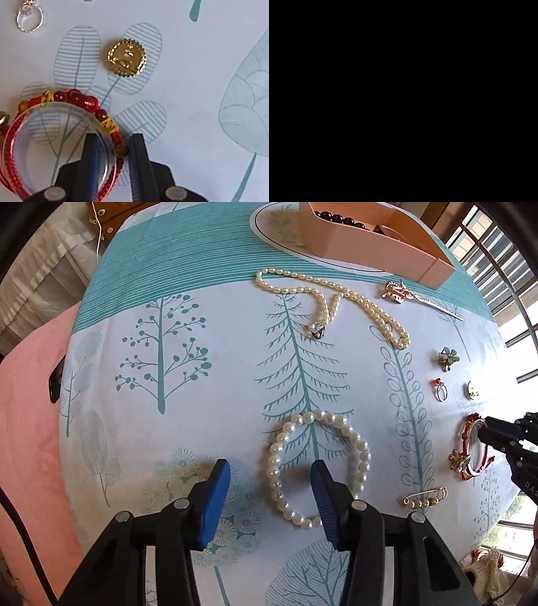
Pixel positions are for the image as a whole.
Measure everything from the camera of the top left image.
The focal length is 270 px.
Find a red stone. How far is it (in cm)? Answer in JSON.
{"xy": [30, 16], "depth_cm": 14.7}
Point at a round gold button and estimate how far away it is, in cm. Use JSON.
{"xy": [126, 58], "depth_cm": 13.4}
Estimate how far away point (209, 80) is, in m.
0.134
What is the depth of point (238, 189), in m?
0.122
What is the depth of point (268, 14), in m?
0.140
